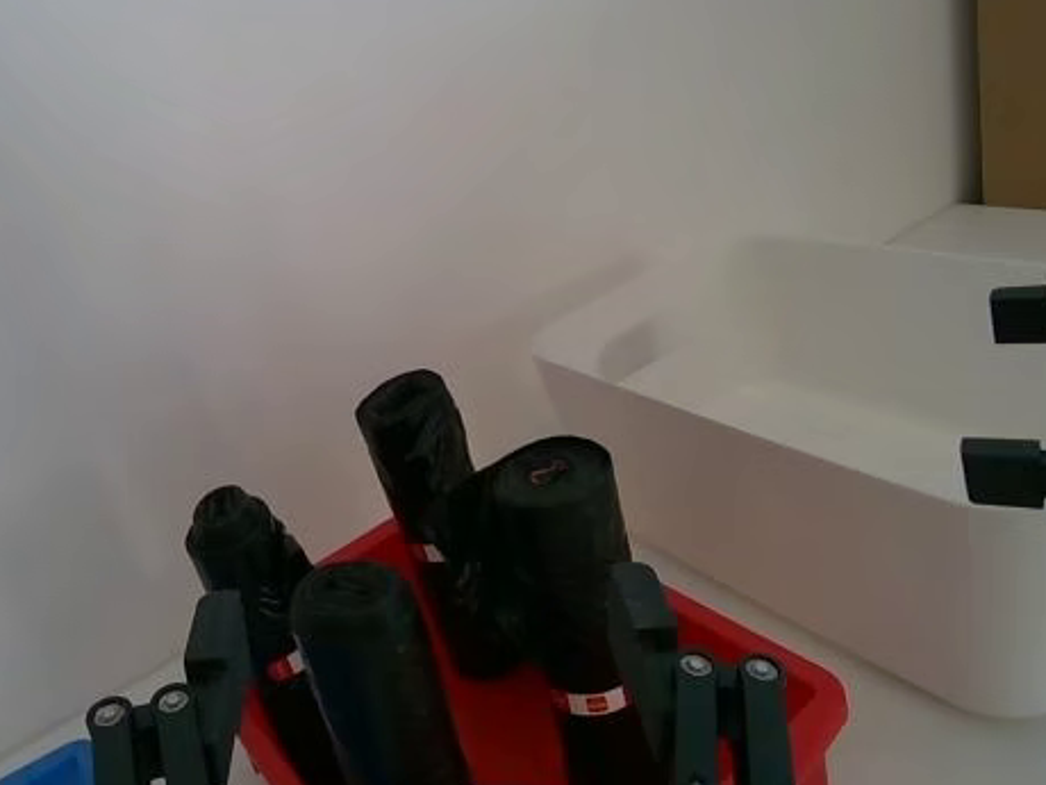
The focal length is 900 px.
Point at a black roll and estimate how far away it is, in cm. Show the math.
Position in the image: (358, 622)
Edges: (318, 703), (434, 664)
Size in pixels = √((434 - 318)² + (703 - 664)²) = 122 px
Actual size ≈ 3.9 cm
Depth = focal length · actual size / size in pixels = 900 · 3.9 / 122 = 28.8 cm
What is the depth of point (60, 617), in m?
0.497
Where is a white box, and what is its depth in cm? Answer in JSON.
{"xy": [783, 392], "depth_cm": 60.4}
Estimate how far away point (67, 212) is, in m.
0.467
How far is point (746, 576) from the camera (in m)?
0.437
